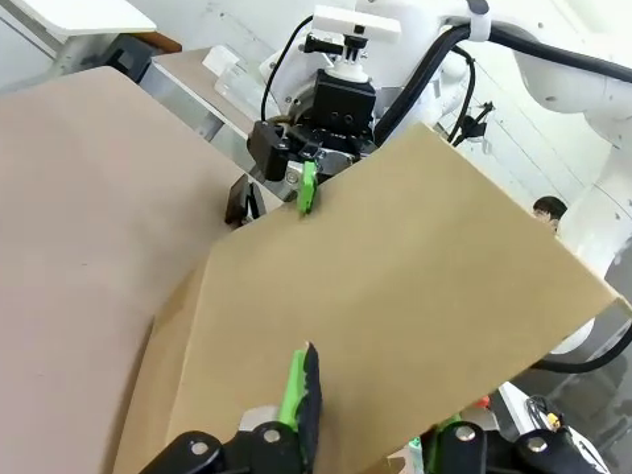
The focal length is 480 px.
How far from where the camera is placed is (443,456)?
101 millimetres

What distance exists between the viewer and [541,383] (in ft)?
9.376

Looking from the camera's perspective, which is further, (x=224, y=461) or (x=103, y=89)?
(x=103, y=89)

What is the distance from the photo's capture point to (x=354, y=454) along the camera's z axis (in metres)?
0.138

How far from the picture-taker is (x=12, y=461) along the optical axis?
20.1 centimetres

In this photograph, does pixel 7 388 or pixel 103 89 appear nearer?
pixel 7 388

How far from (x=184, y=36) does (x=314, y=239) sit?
2.851 m

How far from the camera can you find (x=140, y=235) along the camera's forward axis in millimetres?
454

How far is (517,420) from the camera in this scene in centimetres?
96.3

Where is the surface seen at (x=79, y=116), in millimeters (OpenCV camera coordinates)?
(-289, -144, 521)

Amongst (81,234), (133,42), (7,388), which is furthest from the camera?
(133,42)

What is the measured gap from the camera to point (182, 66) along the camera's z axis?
161.5 cm

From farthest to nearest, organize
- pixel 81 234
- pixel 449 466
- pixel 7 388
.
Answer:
pixel 81 234, pixel 7 388, pixel 449 466

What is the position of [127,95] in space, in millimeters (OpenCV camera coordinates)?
(-288, -212, 667)

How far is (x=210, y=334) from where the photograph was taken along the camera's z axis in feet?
0.861

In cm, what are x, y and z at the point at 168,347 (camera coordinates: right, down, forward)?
(-9.6, 7.2, 29.6)

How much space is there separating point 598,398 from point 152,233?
2844mm

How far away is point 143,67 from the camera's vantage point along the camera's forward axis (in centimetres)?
253.9

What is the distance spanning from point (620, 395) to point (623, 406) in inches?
2.92

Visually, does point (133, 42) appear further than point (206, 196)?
Yes

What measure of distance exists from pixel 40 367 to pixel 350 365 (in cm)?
21.2

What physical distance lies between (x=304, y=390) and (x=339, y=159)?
10.37 inches

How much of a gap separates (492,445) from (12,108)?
0.519m
